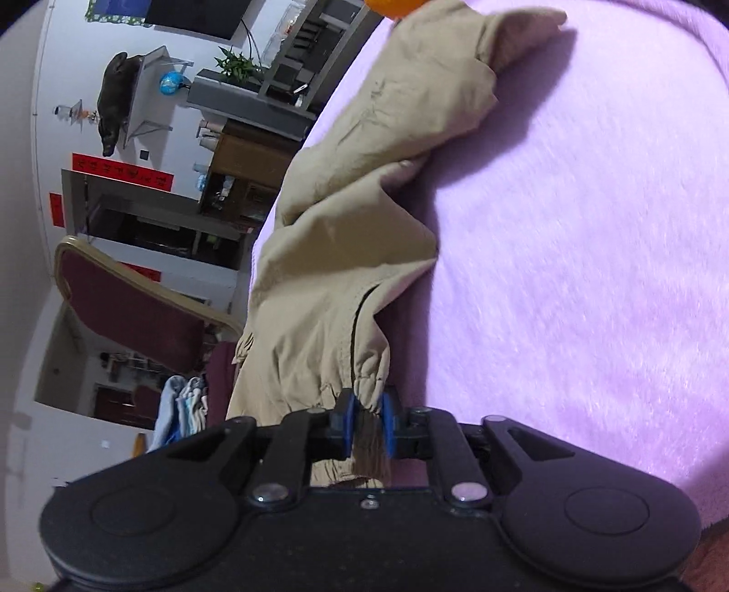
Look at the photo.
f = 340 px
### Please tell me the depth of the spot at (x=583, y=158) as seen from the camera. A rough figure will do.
Its depth is about 100 millimetres.

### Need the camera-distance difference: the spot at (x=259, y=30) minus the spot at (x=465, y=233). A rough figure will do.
About 1473 millimetres.

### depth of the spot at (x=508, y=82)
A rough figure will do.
Roughly 138 millimetres.

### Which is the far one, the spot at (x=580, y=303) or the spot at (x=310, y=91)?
The spot at (x=310, y=91) is further.

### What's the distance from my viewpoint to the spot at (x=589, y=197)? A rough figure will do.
Maybe 98 millimetres.

